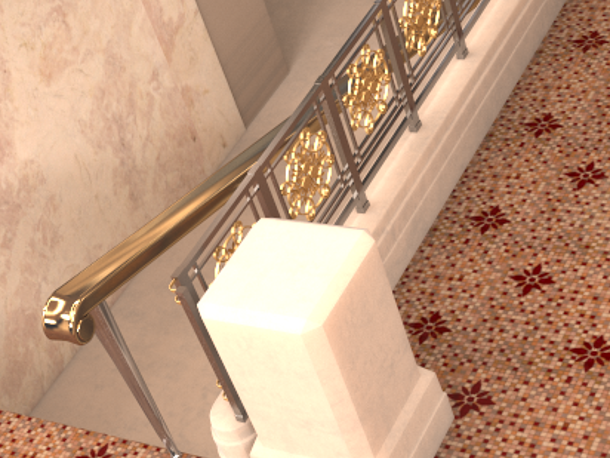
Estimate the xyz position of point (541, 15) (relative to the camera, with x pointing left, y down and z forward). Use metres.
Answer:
(-0.95, -0.86, 5.33)

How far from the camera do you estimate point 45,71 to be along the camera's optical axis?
8.96m

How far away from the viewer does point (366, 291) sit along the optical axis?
3.45 m

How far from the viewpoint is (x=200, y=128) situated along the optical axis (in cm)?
1051

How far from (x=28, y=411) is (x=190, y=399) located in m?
1.22

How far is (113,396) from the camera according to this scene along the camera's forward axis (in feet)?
29.6

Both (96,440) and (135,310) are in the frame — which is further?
(135,310)

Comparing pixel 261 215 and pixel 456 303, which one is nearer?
pixel 456 303

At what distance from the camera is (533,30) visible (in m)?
5.29

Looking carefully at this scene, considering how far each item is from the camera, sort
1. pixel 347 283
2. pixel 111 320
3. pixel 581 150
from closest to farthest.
pixel 347 283
pixel 111 320
pixel 581 150

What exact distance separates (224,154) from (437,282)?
6516 mm

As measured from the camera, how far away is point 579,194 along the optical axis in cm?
458

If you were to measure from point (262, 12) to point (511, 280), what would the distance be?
713 cm

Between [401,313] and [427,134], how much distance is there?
0.69 meters

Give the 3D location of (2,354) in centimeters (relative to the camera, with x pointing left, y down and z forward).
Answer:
(206, 86, 884)

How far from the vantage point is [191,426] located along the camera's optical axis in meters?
8.56

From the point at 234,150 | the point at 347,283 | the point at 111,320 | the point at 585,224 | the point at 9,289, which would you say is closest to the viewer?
the point at 347,283

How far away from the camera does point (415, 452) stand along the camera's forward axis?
3.75 m

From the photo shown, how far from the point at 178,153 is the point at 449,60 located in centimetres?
564

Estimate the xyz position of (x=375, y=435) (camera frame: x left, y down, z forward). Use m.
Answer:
(-0.19, 0.57, 3.58)

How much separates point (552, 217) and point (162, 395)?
4.87 m

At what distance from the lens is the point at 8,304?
29.0 ft
